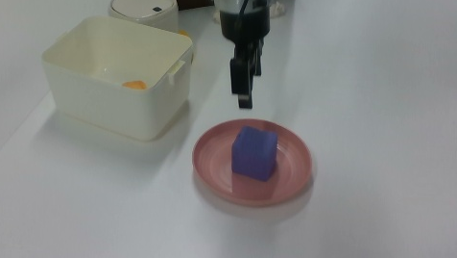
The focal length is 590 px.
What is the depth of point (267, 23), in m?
0.87
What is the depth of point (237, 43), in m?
0.88
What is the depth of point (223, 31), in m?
0.89
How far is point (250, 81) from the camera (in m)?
0.90
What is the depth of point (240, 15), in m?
0.88
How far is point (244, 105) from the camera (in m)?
0.92
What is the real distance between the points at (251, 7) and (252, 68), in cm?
10.9
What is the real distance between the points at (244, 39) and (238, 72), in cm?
4.9
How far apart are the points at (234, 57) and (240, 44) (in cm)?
3.6
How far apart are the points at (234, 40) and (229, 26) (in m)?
0.02
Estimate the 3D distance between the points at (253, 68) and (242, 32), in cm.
6.7
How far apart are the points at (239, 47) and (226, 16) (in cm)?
5.2
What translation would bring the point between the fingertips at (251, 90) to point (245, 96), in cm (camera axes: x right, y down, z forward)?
-1.9, 0.7, -6.1
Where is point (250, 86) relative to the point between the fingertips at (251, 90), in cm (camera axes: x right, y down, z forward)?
-1.3, -0.9, -7.2
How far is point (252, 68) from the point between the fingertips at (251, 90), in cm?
8.0
